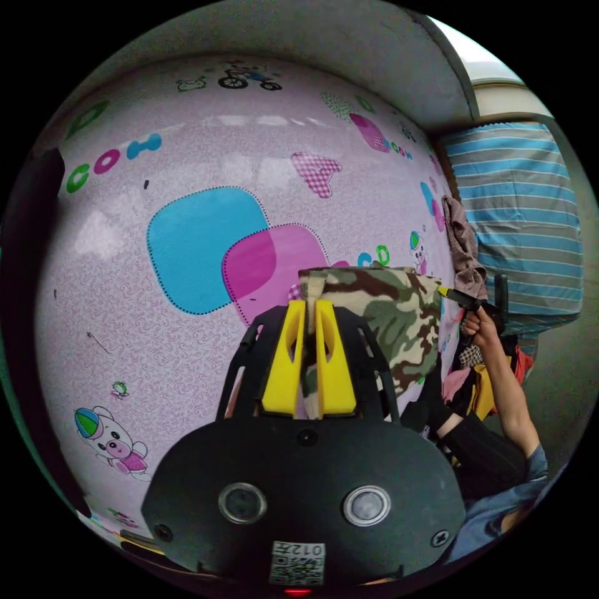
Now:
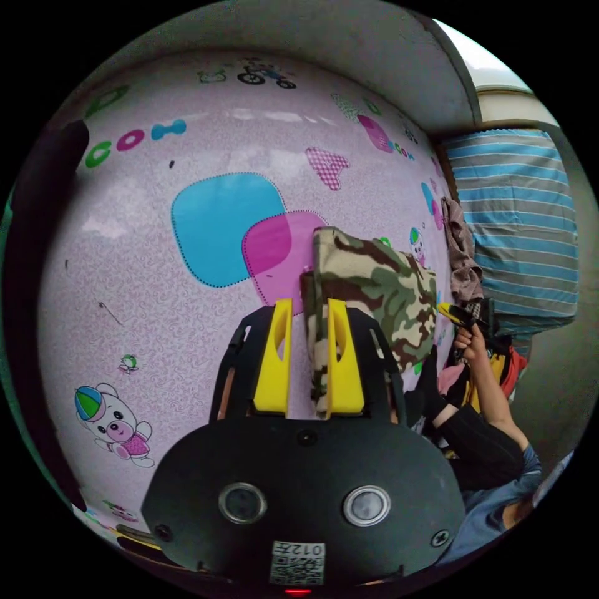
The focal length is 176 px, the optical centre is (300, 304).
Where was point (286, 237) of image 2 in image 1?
[270, 255]
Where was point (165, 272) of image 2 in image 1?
[144, 302]
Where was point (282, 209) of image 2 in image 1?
[265, 225]
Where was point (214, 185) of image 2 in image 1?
[190, 204]
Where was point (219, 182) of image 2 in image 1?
[195, 200]
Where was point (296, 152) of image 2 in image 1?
[281, 159]
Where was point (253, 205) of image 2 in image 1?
[233, 223]
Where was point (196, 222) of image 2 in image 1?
[172, 246]
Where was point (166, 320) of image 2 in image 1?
[150, 349]
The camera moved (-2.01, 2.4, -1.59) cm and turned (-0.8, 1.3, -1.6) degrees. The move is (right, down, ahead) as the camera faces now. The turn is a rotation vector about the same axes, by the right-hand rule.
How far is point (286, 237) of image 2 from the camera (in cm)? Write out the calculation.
Match in image 1: (270, 255)
Lens distortion: small
With the camera's turn undone = (270, 255) rotated by (0.8, -1.3, 1.6) degrees = (267, 251)
Shift in x = 267 − 286 = -19 px
Pixels from centre = 267 − 300 = -33 px
Depth = (focal length × move right − pixels from centre × move ahead) ÷ shift = (176 × (-2.01) − (-33) × (-1.59)) ÷ (-19) = (-353.76 − 52.47) ÷ (-19) = -406.23 ÷ (-19) = 21.4 cm
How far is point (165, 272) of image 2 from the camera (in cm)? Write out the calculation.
Match in image 1: (144, 302)
Lens distortion: too large to triangulate
Estimated depth ≈ 14.9 cm
